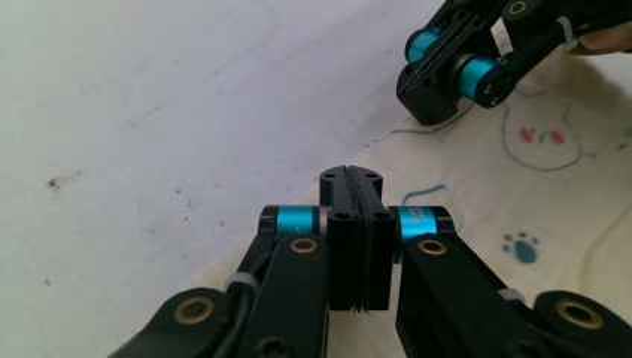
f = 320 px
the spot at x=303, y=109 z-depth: 0.176 m.
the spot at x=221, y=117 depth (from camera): 0.168 m.
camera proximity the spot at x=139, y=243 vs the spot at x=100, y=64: The spot at x=139, y=243.
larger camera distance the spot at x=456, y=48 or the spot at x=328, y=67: The spot at x=328, y=67.
